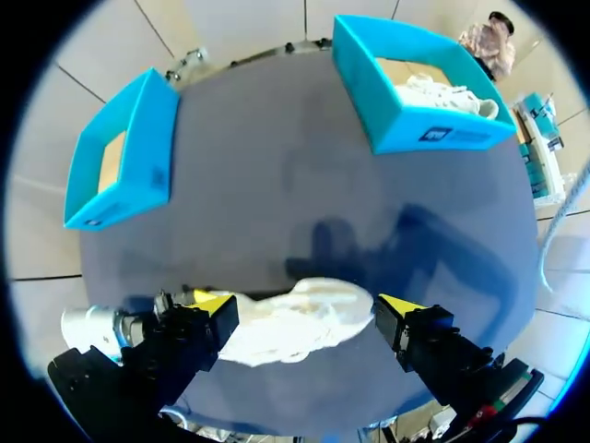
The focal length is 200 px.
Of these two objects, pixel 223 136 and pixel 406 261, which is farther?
pixel 223 136

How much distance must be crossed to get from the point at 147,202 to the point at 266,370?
40.6cm

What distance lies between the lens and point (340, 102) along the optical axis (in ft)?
1.095

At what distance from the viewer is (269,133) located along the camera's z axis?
12.95 inches

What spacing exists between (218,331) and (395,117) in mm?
288

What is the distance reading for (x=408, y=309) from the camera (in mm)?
81

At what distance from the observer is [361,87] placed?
268 millimetres

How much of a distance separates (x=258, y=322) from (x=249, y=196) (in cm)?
20.5

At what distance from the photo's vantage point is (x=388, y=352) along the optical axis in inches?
11.66

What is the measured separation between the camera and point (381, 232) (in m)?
0.313

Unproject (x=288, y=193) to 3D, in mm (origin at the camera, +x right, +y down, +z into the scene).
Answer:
(-33, -56, 319)

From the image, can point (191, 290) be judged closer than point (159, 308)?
No

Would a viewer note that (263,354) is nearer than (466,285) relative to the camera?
Yes

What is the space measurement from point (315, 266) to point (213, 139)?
1.030 feet

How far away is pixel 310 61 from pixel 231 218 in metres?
0.413

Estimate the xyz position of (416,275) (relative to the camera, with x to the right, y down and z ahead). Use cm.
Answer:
(19.6, 8.8, 30.6)

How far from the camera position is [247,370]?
295 mm

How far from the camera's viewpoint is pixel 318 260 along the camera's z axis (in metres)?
0.310

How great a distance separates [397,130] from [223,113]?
0.341 m

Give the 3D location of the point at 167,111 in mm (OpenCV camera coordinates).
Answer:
(-324, -265, 298)

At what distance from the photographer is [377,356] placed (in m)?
0.295
